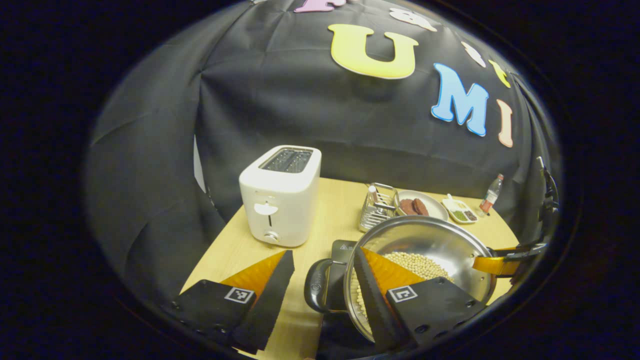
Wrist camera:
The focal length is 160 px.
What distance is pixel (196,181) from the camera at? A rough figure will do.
About 0.58m

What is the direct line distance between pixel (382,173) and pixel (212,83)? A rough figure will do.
About 0.84m

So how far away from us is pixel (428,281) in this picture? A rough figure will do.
About 0.06m

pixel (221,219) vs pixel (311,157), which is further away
Pixel (221,219)

